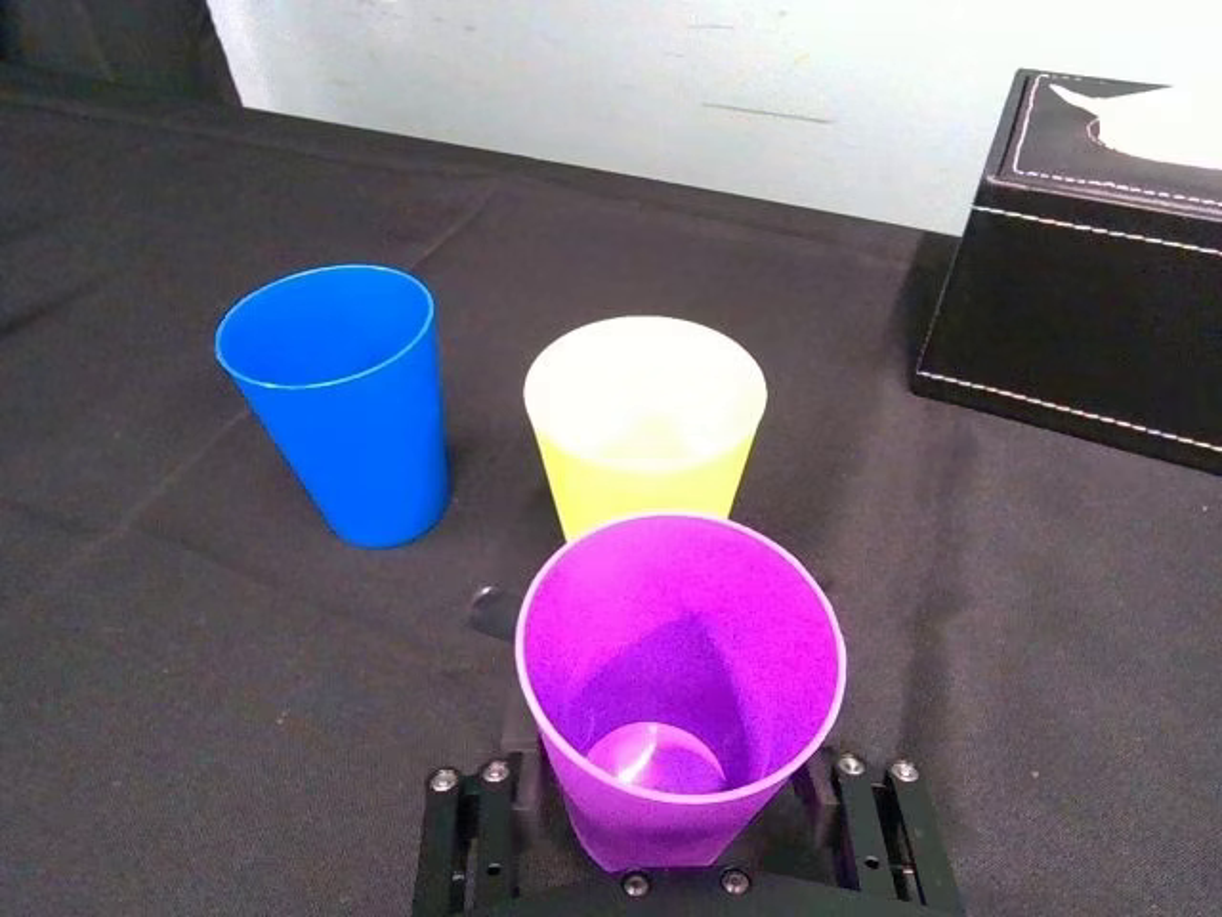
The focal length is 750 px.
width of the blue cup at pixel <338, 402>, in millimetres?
~54 millimetres
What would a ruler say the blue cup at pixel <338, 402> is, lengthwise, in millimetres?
~92 millimetres
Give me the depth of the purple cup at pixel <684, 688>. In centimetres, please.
~19.0 centimetres
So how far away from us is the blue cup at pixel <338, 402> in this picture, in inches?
~8.3 inches
